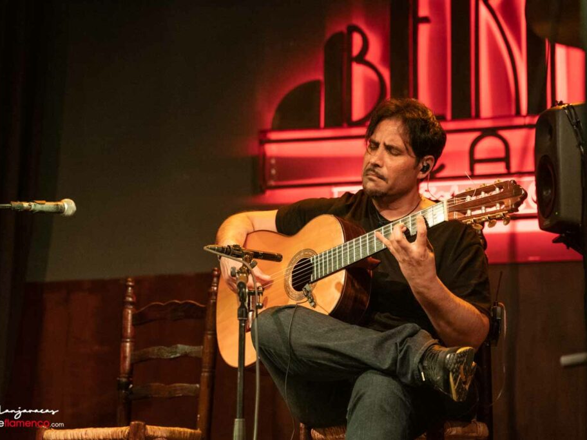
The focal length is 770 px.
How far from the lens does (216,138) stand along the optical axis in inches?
171

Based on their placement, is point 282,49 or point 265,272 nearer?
point 265,272

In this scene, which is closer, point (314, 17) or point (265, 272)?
point (265, 272)

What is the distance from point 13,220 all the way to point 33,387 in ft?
3.06

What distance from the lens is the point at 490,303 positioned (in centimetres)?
264

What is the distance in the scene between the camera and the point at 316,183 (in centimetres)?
411

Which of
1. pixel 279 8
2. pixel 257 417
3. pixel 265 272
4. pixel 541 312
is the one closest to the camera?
pixel 257 417

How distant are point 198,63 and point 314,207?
1.69 m

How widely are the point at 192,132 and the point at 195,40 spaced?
0.55 m

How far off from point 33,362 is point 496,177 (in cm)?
269

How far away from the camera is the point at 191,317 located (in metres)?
3.74

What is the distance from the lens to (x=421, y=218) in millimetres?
2358

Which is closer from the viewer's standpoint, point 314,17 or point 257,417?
point 257,417

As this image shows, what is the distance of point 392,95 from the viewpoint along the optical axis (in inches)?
159

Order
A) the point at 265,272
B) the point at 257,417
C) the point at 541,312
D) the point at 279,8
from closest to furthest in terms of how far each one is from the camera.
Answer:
the point at 257,417 → the point at 265,272 → the point at 541,312 → the point at 279,8

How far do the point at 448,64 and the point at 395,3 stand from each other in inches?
18.0

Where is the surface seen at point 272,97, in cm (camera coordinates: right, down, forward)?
(-12, -68, 427)

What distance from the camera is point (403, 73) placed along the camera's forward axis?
4.05 meters

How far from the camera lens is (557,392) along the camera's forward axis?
3614 millimetres

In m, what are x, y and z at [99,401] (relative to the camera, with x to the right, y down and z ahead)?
(-1.06, 0.99, 4.18)

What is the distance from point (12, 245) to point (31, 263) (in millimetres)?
321

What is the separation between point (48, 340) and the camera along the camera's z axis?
14.0 ft

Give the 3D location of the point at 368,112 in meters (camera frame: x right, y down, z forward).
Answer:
(0.40, -0.57, 4.09)
